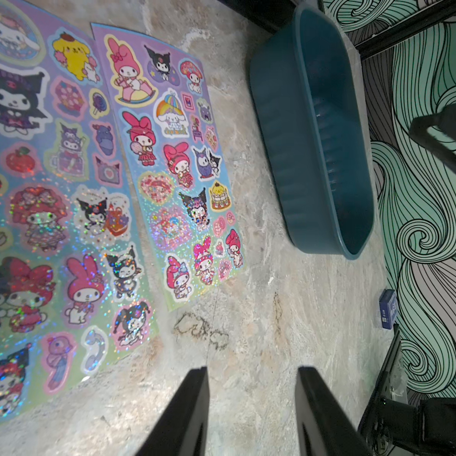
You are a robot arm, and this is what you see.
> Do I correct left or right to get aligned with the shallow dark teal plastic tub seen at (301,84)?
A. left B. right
B. right
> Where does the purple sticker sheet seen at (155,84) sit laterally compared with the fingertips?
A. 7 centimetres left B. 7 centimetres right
A. 7 centimetres left
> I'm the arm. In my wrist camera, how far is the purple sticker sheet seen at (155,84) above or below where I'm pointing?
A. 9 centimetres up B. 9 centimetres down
A. 9 centimetres up
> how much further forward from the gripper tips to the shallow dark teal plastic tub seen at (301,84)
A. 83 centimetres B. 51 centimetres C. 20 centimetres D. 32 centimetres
C. 20 centimetres
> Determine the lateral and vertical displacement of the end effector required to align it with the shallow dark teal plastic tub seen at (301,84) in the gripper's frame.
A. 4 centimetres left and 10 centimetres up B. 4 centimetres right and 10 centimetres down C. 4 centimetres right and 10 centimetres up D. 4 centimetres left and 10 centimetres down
C. 4 centimetres right and 10 centimetres up
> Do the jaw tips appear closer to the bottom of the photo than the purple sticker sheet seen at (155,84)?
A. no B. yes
B. yes
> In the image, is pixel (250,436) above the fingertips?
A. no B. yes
A. no
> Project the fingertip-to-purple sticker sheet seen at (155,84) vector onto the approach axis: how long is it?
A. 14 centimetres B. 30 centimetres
A. 14 centimetres
